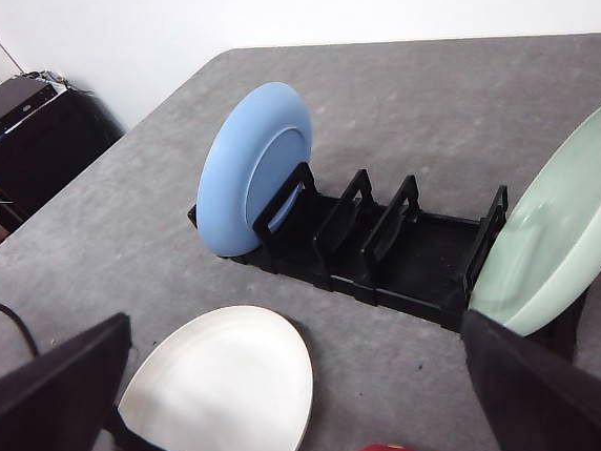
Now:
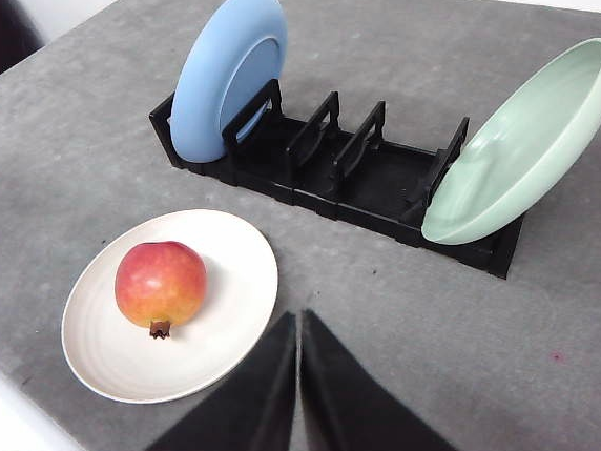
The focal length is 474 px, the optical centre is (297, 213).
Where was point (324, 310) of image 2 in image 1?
[366, 416]
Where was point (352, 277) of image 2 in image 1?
[396, 373]
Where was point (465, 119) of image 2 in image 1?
[502, 187]
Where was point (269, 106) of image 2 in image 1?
[303, 188]
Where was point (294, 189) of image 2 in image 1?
[331, 275]
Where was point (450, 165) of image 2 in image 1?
[495, 236]
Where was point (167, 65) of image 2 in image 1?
hidden
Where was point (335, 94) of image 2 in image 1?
[363, 171]
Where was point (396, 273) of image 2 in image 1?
[444, 368]
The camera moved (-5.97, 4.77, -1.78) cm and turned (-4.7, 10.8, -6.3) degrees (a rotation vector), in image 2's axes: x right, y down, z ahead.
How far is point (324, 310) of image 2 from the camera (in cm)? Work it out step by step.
Match in image 1: (366, 416)
Lens distortion: small
Corrected for the turn = (366, 416) rotated by (4.7, -10.8, 6.3) degrees = (256, 372)
Parallax in x = 256 - 324 = -68 px
Pixels from centre = 256 - 297 = -41 px
Depth = (focal length * move right - pixels from centre * move ahead) / parallax = (474 * (-5.97) - (-41) * (-1.78)) / (-68) = (-2829.78 - 72.98) / (-68) = -2902.76 / (-68) = 42.7 cm
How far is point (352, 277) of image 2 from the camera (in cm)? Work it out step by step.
Match in image 1: (396, 373)
Lens distortion: small
Corrected for the turn = (396, 373) rotated by (4.7, -10.8, 6.3) degrees = (289, 333)
Parallax in x = 289 - 352 = -63 px
Pixels from centre = 289 - 297 = -8 px
Depth = (focal length * move right - pixels from centre * move ahead) / parallax = (474 * (-5.97) - (-8) * (-1.78)) / (-63) = (-2829.78 - 14.24) / (-63) = -2844.02 / (-63) = 45.1 cm
